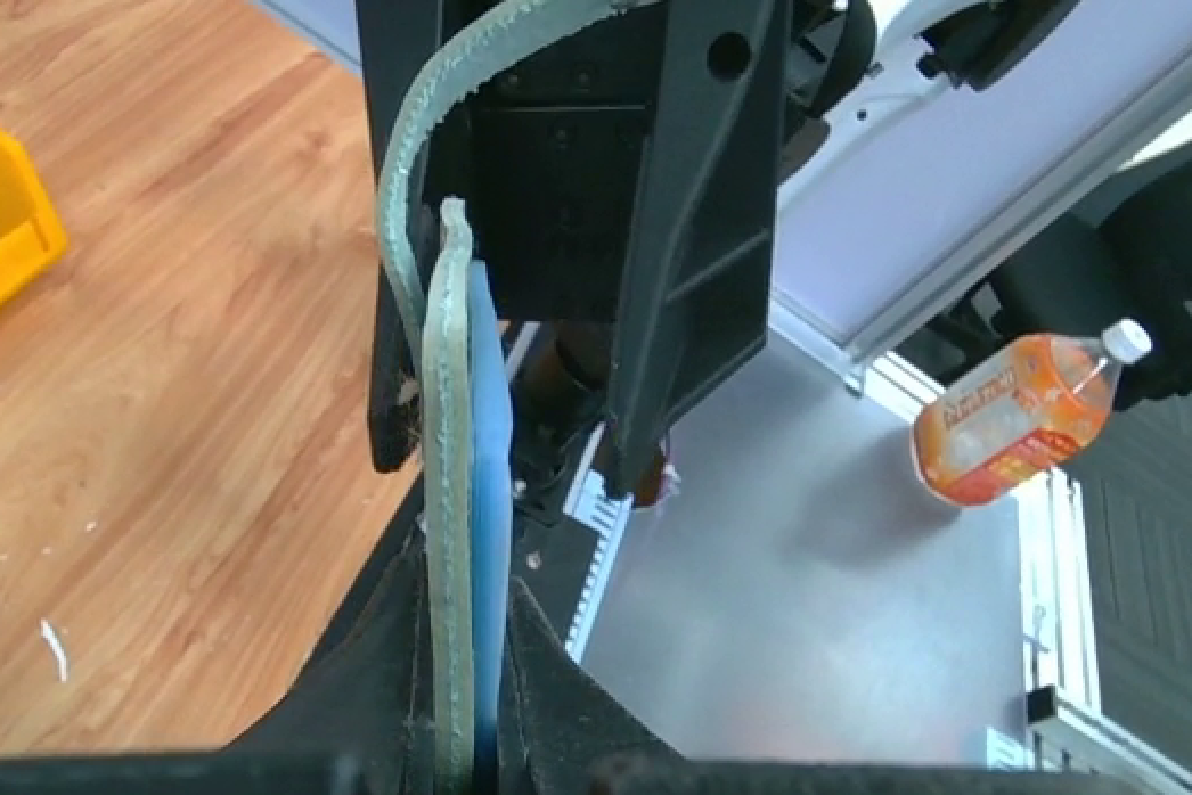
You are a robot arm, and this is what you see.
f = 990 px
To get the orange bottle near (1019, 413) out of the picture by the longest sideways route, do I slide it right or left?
Left.
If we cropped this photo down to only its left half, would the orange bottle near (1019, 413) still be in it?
No.
